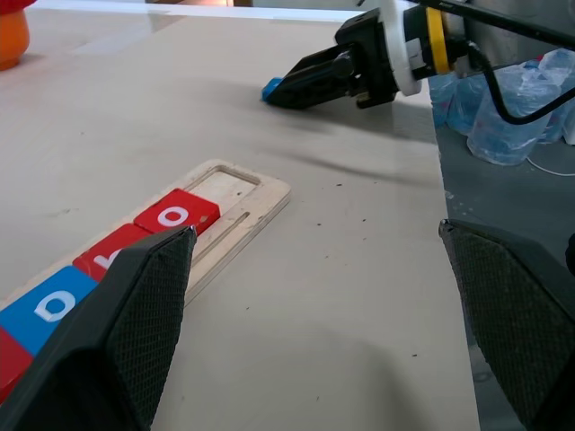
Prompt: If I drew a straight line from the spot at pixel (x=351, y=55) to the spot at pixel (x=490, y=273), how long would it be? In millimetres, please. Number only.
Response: 211

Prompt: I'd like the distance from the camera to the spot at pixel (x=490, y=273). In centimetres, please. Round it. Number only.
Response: 8

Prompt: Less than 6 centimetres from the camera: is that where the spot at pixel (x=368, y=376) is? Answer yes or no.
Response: No

